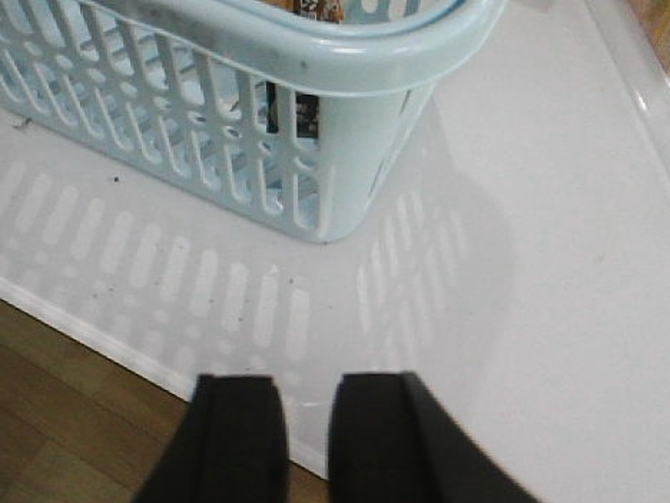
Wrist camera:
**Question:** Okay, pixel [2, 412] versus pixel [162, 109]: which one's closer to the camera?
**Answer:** Pixel [162, 109].

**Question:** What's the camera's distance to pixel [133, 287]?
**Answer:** About 15.3 in.

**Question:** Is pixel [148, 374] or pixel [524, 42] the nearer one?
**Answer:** Pixel [148, 374].

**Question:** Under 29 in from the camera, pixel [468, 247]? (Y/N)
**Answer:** Y.

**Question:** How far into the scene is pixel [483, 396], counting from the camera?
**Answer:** About 14.7 in.

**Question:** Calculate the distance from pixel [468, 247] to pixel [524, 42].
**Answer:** About 7.1 in.

